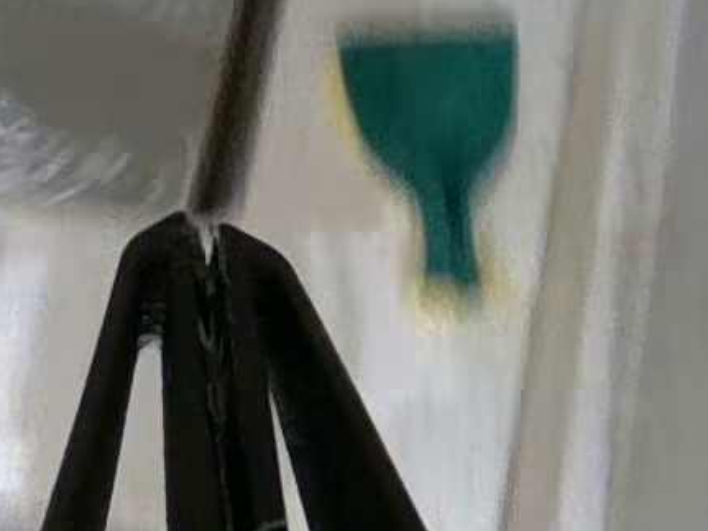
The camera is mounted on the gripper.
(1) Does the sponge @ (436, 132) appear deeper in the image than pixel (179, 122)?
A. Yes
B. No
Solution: B
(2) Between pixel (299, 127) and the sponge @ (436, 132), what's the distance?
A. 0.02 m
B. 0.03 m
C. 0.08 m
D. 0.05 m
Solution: D
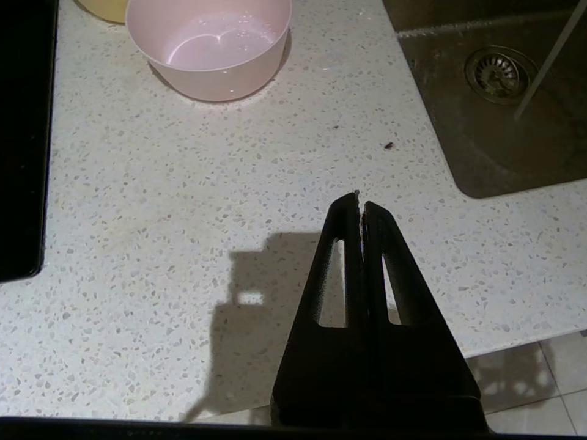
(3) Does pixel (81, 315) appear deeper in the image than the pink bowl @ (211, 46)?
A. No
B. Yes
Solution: A
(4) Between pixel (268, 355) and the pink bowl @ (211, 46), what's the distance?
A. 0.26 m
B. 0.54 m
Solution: A
